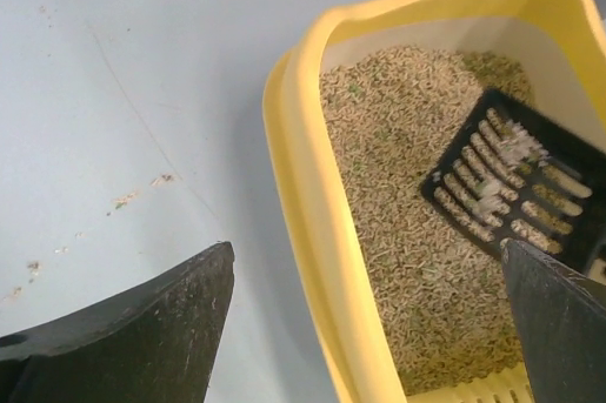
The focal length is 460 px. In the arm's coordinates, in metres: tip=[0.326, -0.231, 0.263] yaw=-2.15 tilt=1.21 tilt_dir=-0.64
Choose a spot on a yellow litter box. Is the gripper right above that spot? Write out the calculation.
Yellow litter box: pixel (538, 19)
Spot straight below the gripper: (332, 294)
Gap right in the picture ≈ 0.170 m
Gap up in the picture ≈ 0.228 m
Picture right, in the arm's axes = (cos(yaw), sin(yaw)) = (cos(-2.15), sin(-2.15)) = (-0.547, -0.837)
Picture up, in the arm's axes = (-sin(yaw), cos(yaw)) = (0.837, -0.547)
Move = gap right * picture right + gap up * picture up = 0.170 * (-0.547, -0.837) + 0.228 * (0.837, -0.547) = (0.098, -0.267) m
Goal = tip + move = (0.326, -0.231) + (0.098, -0.267) = (0.424, -0.498) m
Length of the move = sqrt(0.098^2 + (-0.267)^2) = 0.284 m
Lined up (within 0.02 m)? 0.284 >= 0.02, so no
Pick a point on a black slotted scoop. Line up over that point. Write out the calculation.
Black slotted scoop: pixel (514, 178)
Spot straight below the gripper: (332, 294)
Gap right in the picture ≈ 0.119 m
Gap up in the picture ≈ 0.074 m
Picture right, in the arm's axes = (cos(yaw), sin(yaw)) = (cos(-2.15), sin(-2.15)) = (-0.547, -0.837)
Picture up, in the arm's axes = (-sin(yaw), cos(yaw)) = (0.837, -0.547)
Move = gap right * picture right + gap up * picture up = 0.119 * (-0.547, -0.837) + 0.074 * (0.837, -0.547) = (-0.003, -0.140) m
Goal = tip + move = (0.326, -0.231) + (-0.003, -0.140) = (0.323, -0.371) m
Length of the move = sqrt((-0.003)^2 + (-0.140)^2) = 0.140 m
Lined up before moving (within 0.02 m)? 0.140 >= 0.02, so no
